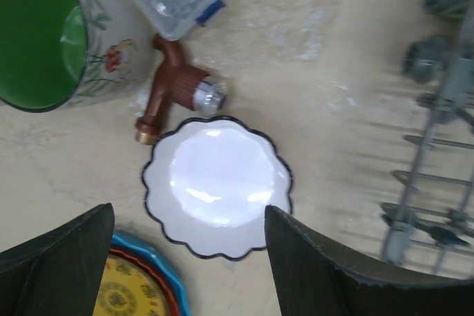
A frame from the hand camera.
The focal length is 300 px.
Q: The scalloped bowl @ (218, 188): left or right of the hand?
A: right
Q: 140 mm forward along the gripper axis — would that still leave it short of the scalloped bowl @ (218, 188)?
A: no
